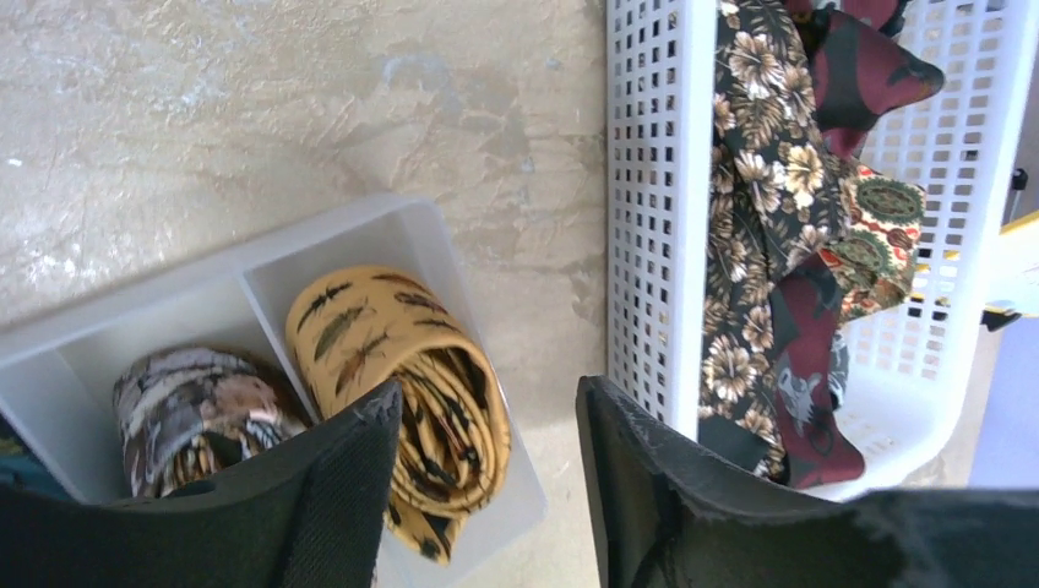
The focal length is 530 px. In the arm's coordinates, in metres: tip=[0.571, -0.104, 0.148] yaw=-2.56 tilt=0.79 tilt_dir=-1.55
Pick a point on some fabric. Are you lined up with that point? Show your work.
Fabric: at (373, 331)
Where the gripper would land if lowered straight down: (446, 349)
Error right in the picture ≈ -0.022 m
Error up in the picture ≈ 0.006 m
Picture right, in the arm's axes = (cos(yaw), sin(yaw)) = (cos(-2.56), sin(-2.56)) = (-0.836, -0.549)
Picture up, in the arm's axes = (-sin(yaw), cos(yaw)) = (0.549, -0.836)
Move = error right × picture right + error up × picture up = -0.022 × (-0.836, -0.549) + 0.006 × (0.549, -0.836) = (0.022, 0.007) m
Target = tip + move = (0.571, -0.104) + (0.022, 0.007) = (0.593, -0.097) m
Length of the move = √(0.022² + 0.007²) = 0.023 m
Lined up (within 0.02 m)? 0.023 ≥ 0.02, so no
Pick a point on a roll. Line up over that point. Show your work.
Roll: at (207, 404)
Where the gripper would land if lowered straight down: (446, 349)
Error right in the picture ≈ -0.075 m
Error up in the picture ≈ -0.013 m
Picture right, in the arm's axes = (cos(yaw), sin(yaw)) = (cos(-2.56), sin(-2.56)) = (-0.836, -0.549)
Picture up, in the arm's axes = (-sin(yaw), cos(yaw)) = (0.549, -0.836)
Move = error right × picture right + error up × picture up = -0.075 × (-0.836, -0.549) + (-0.013) × (0.549, -0.836) = (0.056, 0.052) m
Target = tip + move = (0.571, -0.104) + (0.056, 0.052) = (0.627, -0.052) m
Length of the move = √(0.056² + 0.052²) = 0.076 m
Lined up before the move (within 0.02 m)? 0.076 ≥ 0.02, so no
